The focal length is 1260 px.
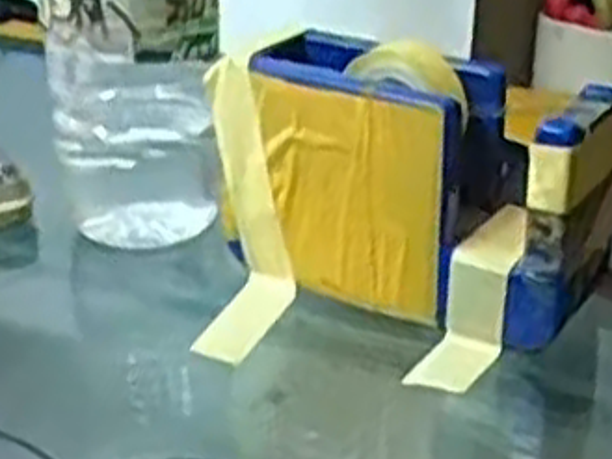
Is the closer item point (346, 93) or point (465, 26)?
point (346, 93)

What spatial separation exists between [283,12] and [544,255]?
0.330 meters

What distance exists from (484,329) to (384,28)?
26.0cm

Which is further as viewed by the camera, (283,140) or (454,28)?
(454,28)

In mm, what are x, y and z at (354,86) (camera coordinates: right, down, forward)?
(16, -47, 418)

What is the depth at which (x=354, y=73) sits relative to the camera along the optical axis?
425 mm

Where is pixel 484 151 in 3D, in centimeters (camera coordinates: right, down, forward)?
(6.0, -2.6, 42.6)

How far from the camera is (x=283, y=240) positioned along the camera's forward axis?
449 millimetres

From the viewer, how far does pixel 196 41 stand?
46.2 cm

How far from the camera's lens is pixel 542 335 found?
410 millimetres

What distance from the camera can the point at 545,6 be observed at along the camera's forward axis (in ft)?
2.124

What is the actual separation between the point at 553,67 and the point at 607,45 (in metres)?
0.052

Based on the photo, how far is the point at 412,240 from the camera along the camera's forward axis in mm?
420

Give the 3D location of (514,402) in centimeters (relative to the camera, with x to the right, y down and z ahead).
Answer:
(7.1, 5.9, 42.5)

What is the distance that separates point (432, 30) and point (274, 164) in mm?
227

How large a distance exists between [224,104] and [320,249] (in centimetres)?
6.1

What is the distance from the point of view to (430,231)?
0.416m

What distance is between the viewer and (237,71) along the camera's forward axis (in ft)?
1.425

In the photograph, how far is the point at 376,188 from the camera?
419mm

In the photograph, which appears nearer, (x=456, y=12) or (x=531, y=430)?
(x=531, y=430)
